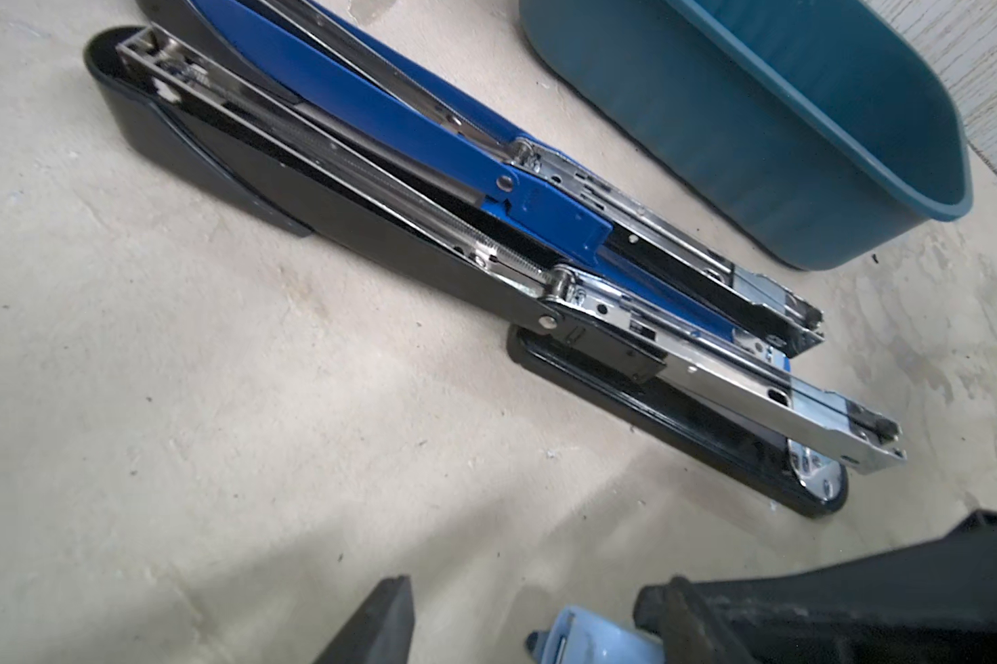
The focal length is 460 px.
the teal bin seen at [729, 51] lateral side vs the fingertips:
Right.
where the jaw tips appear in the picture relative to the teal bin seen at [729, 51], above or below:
Below.
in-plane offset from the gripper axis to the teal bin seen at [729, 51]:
8.0 centimetres to the right; 10.4 centimetres up.
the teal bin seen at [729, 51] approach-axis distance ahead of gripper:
14.7 centimetres.
